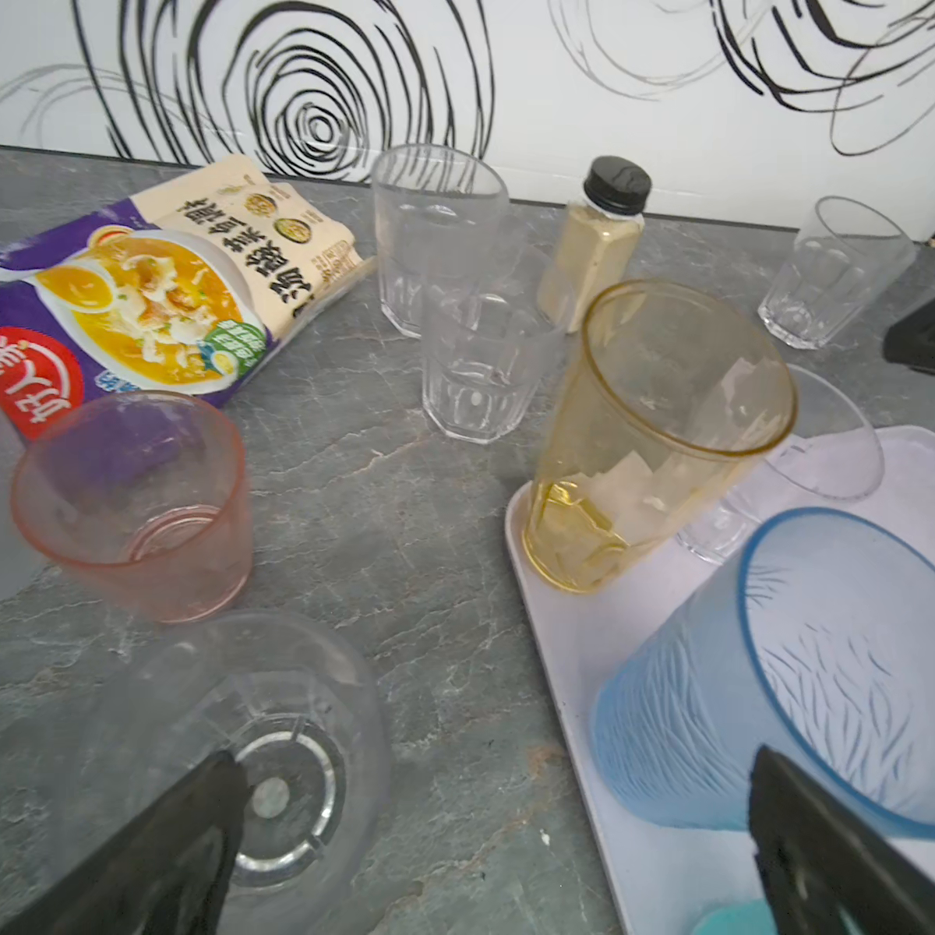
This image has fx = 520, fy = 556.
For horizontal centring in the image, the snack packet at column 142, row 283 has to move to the right.
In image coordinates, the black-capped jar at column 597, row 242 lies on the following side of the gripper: right.
